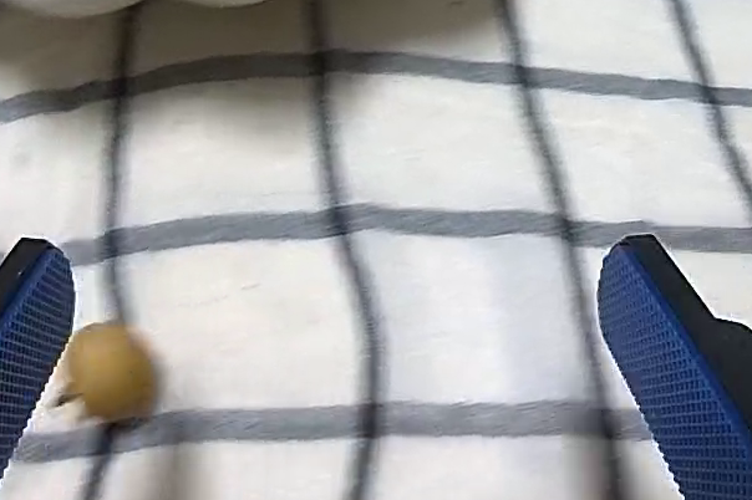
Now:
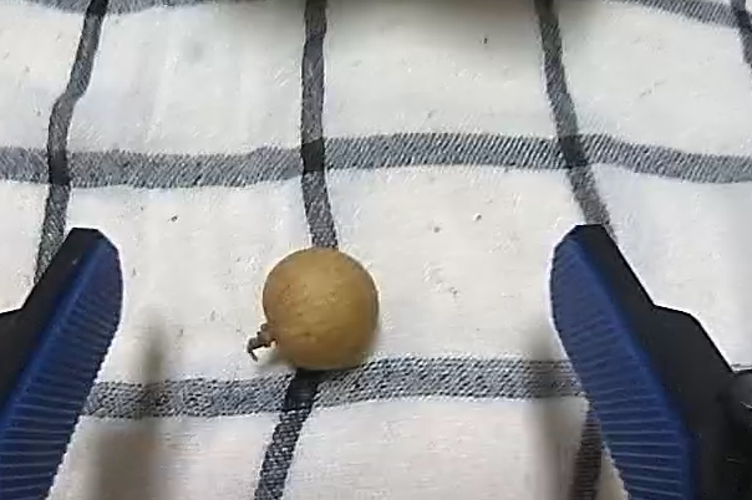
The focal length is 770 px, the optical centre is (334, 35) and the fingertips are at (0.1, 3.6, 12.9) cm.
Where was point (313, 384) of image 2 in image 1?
[117, 433]
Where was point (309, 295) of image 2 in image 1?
[90, 360]
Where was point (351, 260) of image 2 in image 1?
[135, 331]
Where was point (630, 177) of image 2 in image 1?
[395, 239]
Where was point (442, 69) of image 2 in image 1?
[224, 157]
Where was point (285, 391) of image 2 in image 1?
[96, 439]
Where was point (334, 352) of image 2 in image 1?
[121, 407]
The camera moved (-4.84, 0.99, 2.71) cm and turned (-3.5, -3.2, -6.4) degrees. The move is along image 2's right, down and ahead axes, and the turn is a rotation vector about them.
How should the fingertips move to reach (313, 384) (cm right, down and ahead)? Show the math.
Match in image 1: (117, 433)
Lens distortion: too large to triangulate
Estimated depth ≈ 14.1 cm
Right of the camera ≈ -0.4 cm
Down from the camera ≈ 6.9 cm
From the fingertips = (right, down, depth) - fingertips = (-0.4, 6.9, 14.1) - (0.1, 3.6, 12.9) = (-0.5, 3.3, 1.2) cm
If I closed now, would that point be between the fingertips? no
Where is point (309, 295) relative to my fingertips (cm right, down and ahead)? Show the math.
Match in image 1: (90, 360)
Lens distortion: too large to triangulate
Estimated depth ≈ 13.4 cm
Right of the camera ≈ -0.5 cm
Down from the camera ≈ 4.7 cm
From the fingertips = (right, down, depth) - fingertips = (-0.5, 4.7, 13.4) - (0.1, 3.6, 12.9) = (-0.6, 1.1, 0.5) cm
If I closed now, would that point be between the fingertips? maybe
